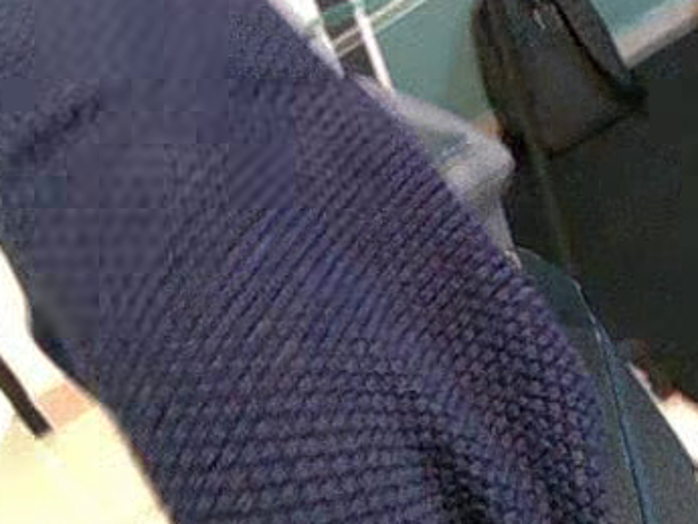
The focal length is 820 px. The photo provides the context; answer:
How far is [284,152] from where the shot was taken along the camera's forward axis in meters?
0.073

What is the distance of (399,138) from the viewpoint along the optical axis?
0.072m

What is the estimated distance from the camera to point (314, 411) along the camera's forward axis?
64mm

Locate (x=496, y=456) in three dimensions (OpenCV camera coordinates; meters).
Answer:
(0.012, 0.015, 0.066)

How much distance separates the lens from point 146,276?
68 mm

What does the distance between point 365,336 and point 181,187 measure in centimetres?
2.2

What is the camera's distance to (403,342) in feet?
0.222

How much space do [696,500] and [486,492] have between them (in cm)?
1.9

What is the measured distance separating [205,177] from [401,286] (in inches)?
0.83

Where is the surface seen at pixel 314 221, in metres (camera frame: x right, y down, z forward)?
(-0.003, -0.004, 0.071)

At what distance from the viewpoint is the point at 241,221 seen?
0.072 metres

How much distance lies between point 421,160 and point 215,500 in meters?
0.032

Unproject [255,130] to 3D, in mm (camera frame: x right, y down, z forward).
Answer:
(-8, -12, 75)

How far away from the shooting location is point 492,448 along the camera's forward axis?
0.066 m

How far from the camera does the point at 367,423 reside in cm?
6.5

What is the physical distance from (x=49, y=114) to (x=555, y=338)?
0.050 metres

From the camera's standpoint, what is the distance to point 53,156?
2.95 inches

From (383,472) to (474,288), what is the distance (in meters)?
0.017
